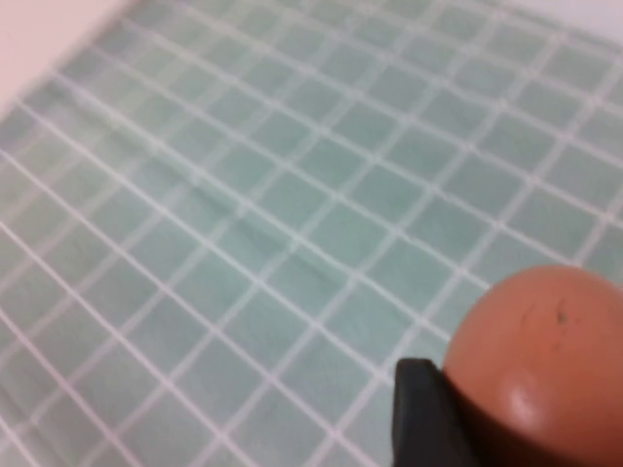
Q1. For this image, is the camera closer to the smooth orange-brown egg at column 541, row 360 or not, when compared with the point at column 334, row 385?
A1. yes

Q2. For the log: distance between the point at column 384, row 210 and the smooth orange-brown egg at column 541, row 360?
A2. 287 millimeters

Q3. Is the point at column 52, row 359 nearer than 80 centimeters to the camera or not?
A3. yes

